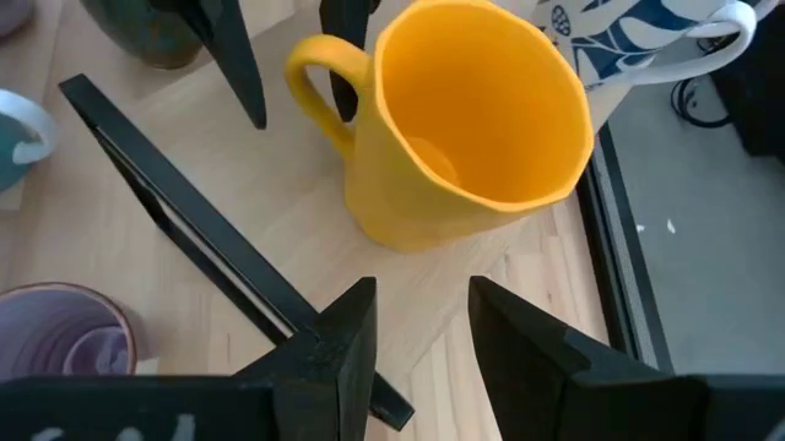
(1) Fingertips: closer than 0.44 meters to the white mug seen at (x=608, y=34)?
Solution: yep
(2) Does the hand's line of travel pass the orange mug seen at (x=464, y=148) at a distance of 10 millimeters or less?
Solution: nope
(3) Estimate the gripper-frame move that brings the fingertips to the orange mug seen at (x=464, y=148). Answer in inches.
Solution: It's 1.0 inches to the right, 0.8 inches up and 3.9 inches forward in the gripper's frame.
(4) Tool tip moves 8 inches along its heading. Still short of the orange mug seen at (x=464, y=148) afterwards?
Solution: nope
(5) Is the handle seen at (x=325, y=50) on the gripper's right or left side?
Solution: Pretty sure it's left.
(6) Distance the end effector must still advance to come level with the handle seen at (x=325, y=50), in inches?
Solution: Around 1.8 inches to go.
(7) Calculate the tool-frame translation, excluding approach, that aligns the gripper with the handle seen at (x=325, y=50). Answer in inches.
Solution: The in-plane displacement from the gripper axis to the handle seen at (x=325, y=50) amounts to 1.2 inches to the left and 2.5 inches up.
